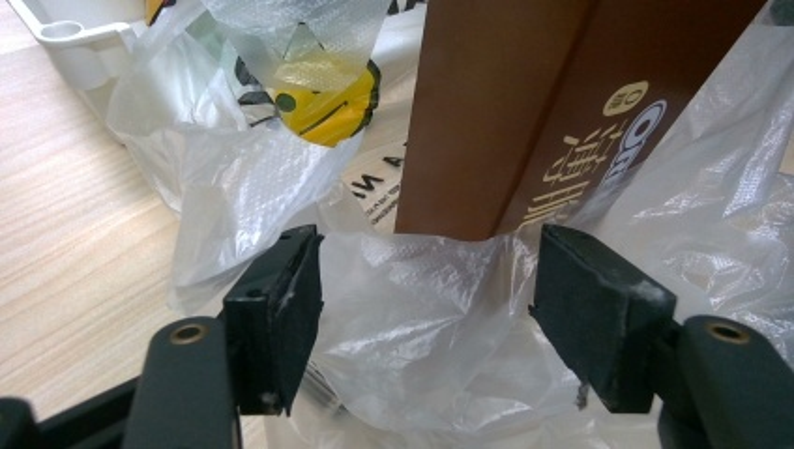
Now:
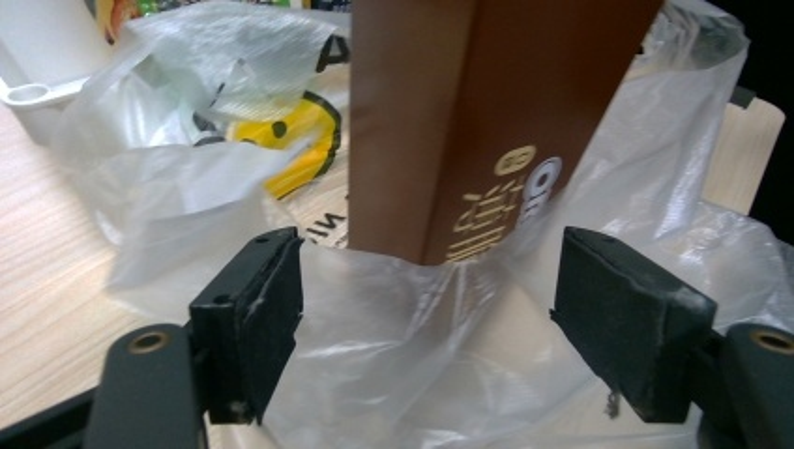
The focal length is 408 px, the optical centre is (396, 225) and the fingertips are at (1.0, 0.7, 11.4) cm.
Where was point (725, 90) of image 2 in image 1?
out of view
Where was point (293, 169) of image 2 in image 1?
[328, 128]
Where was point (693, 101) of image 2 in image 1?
[779, 67]
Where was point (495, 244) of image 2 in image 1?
[575, 201]
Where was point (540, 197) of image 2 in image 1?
[633, 149]
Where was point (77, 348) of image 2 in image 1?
[114, 300]
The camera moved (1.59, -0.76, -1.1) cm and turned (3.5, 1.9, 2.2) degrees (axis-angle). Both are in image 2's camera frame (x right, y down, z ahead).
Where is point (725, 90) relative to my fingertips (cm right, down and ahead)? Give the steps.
Match in image 1: out of view, so can't triangulate
Estimated depth: about 20.0 cm
Right of the camera: about 16.3 cm
Down from the camera: about -6.7 cm
Offset = (right, down, depth) - fingertips = (16.3, -6.7, 20.0) - (1.0, 0.7, 11.4) = (15.3, -7.4, 8.6) cm
If I closed now, would that point be between the fingertips? no
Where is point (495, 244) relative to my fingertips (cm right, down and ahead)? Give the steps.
Match in image 1: (575, 201)
Lens distortion: small
Without the rotation = (575, 201) rotated by (-3.5, -1.9, -2.2) degrees = (558, 220)
Shift in x = 558 - 495 = 63 px
Pixels from centre = 558 - 396 = 162 px
Depth = (focal length * move right - pixels from centre * move ahead) / shift = (408 * 1.59 - 162 * (-1.1)) / 63 = (648.72 - (-178.2)) / 63 = 826.92 / 63 = 13.1 cm
Right of the camera = (x - centre x) * depth / focal length = (495 - 396) * 13.1 / 408 = 3.2 cm
Down from the camera = (y - centre y) * depth / focal length = (244 - 225) * 13.1 / 408 = 0.6 cm
Offset = (right, down, depth) - fingertips = (3.2, 0.6, 13.1) - (1.0, 0.7, 11.4) = (2.2, -0.1, 1.7) cm
If I closed now, would that point be between the fingertips? no
